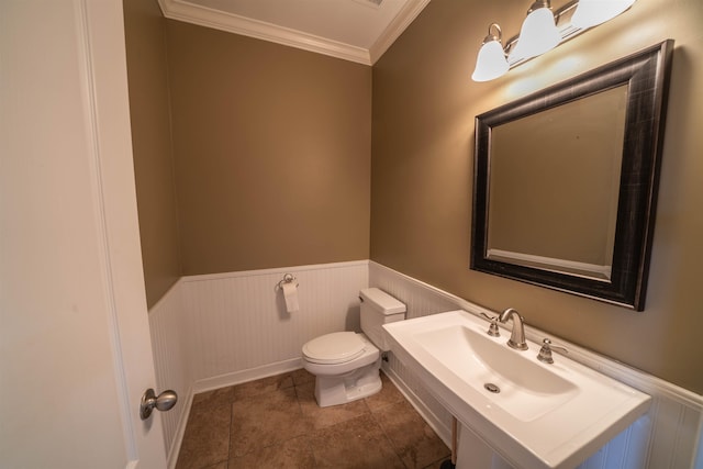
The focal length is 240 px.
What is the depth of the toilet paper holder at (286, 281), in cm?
200.8
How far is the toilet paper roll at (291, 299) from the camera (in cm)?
193.4
